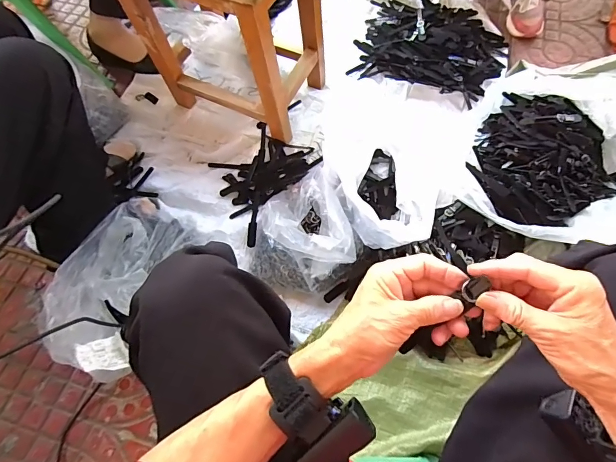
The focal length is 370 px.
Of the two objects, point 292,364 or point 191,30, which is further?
point 191,30

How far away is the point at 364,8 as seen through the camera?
0.97 meters

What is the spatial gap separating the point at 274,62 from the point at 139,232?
1.277ft

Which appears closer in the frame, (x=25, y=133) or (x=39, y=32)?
(x=25, y=133)

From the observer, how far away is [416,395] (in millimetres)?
653

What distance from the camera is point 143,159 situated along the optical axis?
34.15 inches

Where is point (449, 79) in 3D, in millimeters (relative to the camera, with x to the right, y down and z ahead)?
(334, -357, 821)

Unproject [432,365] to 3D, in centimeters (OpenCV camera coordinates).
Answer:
(21.6, 22.7, 64.6)

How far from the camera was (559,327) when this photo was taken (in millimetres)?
249

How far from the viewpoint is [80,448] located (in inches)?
26.87

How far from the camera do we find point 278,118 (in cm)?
76.3

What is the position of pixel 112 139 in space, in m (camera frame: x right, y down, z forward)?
(-0.449, -0.217, 0.878)

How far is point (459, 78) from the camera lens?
81.9cm

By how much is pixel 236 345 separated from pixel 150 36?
67.2 centimetres

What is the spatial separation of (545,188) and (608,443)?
1.792 ft

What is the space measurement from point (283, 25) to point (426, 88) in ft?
1.40

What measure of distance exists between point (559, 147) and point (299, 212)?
0.52 m

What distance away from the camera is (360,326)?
0.28 m

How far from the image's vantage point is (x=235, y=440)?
0.28 meters

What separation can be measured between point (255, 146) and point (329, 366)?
2.173ft

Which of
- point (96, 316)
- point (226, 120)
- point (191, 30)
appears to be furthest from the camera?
point (226, 120)

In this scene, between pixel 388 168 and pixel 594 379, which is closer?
pixel 594 379

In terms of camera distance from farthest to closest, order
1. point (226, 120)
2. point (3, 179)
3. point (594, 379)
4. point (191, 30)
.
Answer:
point (226, 120) > point (191, 30) > point (3, 179) > point (594, 379)
